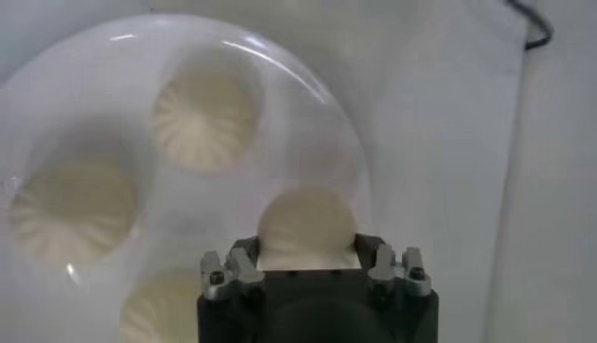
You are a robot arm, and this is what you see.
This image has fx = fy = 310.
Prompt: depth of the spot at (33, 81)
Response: Estimated at 222 millimetres.

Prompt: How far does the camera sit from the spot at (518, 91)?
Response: Approximately 344 millimetres.

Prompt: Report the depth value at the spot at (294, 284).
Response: It's about 157 millimetres away.

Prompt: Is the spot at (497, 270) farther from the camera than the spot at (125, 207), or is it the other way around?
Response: I'd go with the spot at (497, 270).

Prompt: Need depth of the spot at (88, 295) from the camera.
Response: I'd estimate 253 millimetres.

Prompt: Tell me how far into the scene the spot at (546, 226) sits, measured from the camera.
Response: Looks like 318 millimetres.

